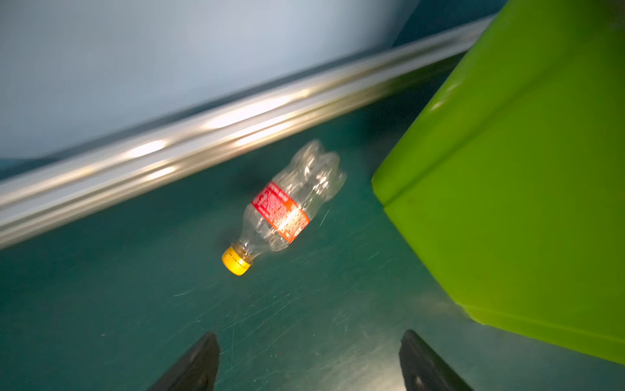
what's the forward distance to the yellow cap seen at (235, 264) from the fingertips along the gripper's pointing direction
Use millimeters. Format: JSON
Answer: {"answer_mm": 117}
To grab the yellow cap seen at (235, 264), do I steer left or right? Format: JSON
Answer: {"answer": "left"}
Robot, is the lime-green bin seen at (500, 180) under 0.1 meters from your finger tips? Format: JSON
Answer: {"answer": false}
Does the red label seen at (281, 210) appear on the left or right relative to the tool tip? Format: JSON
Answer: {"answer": "left"}
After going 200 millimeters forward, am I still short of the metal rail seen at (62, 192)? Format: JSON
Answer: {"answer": false}
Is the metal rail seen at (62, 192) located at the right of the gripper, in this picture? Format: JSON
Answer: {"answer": false}
